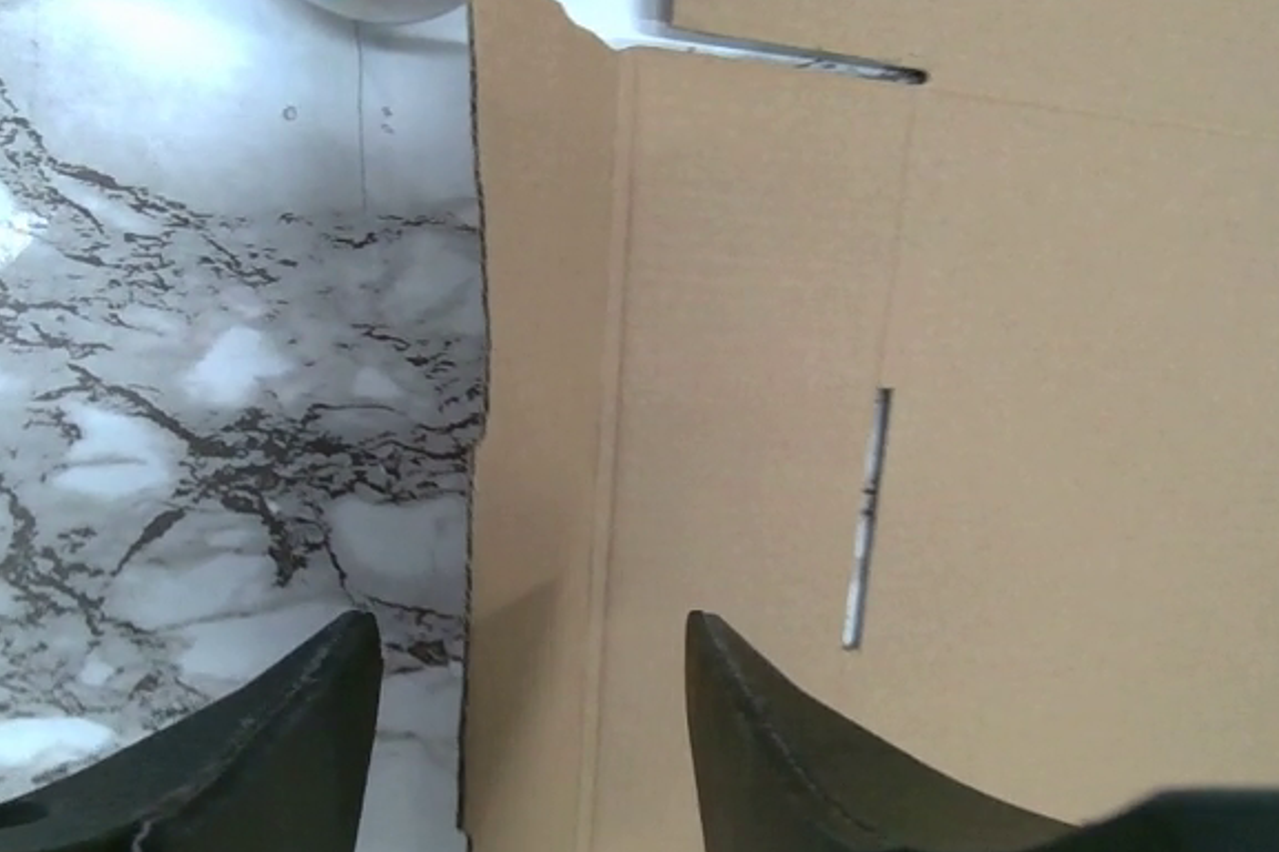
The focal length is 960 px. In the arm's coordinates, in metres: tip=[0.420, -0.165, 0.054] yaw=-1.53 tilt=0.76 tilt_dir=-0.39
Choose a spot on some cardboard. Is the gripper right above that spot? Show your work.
Cardboard: pixel (1131, 242)
Spot straight below the gripper: (498, 603)
Error right in the image ~ 0.162 m
Error up in the image ~ 0.066 m
Image right, in the arm's axes = (cos(yaw), sin(yaw)) = (cos(-1.53), sin(-1.53)) = (0.041, -0.999)
Image up, in the arm's axes = (-sin(yaw), cos(yaw)) = (0.999, 0.041)
Move = error right * image right + error up * image up = 0.162 * (0.041, -0.999) + 0.066 * (0.999, 0.041) = (0.073, -0.159) m
Goal = tip + move = (0.420, -0.165) + (0.073, -0.159) = (0.493, -0.324) m
Distance to move = sqrt(0.073**2 + (-0.159)**2) = 0.175 m
Lined up (within 0.02 m)? 0.175 >= 0.02, so no
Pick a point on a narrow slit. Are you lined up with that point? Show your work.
Narrow slit: pixel (883, 398)
Spot straight below the gripper: (498, 603)
Error right in the image ~ 0.094 m
Error up in the image ~ 0.031 m
Image right, in the arm's axes = (cos(yaw), sin(yaw)) = (cos(-1.53), sin(-1.53)) = (0.041, -0.999)
Image up, in the arm's axes = (-sin(yaw), cos(yaw)) = (0.999, 0.041)
Move = error right * image right + error up * image up = 0.094 * (0.041, -0.999) + 0.031 * (0.999, 0.041) = (0.035, -0.093) m
Goal = tip + move = (0.420, -0.165) + (0.035, -0.093) = (0.455, -0.258) m
Distance to move = sqrt(0.035**2 + (-0.093)**2) = 0.099 m
Lined up (within 0.02 m)? 0.099 >= 0.02, so no
